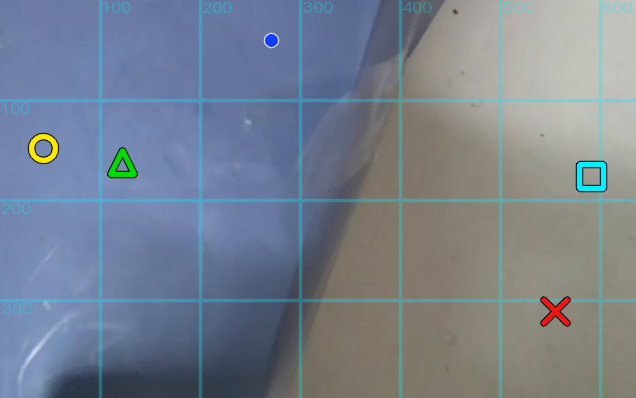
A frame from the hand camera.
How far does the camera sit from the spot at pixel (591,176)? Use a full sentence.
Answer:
The depth at the spot at pixel (591,176) is 163 mm.
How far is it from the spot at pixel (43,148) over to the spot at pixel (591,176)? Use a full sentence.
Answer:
The real-world distance between the spot at pixel (43,148) and the spot at pixel (591,176) is approximately 141 mm.
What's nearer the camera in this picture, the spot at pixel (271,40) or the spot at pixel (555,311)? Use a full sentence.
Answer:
When the spot at pixel (271,40) and the spot at pixel (555,311) are compared by distance to the camera, the closer is the spot at pixel (271,40).
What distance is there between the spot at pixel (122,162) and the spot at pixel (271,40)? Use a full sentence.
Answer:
The spot at pixel (122,162) and the spot at pixel (271,40) are 35 mm apart.
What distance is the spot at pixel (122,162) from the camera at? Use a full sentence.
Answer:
The range from the camera to the spot at pixel (122,162) is 97 mm.
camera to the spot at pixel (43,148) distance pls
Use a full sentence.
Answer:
The spot at pixel (43,148) appears at a camera distance of 99 mm.
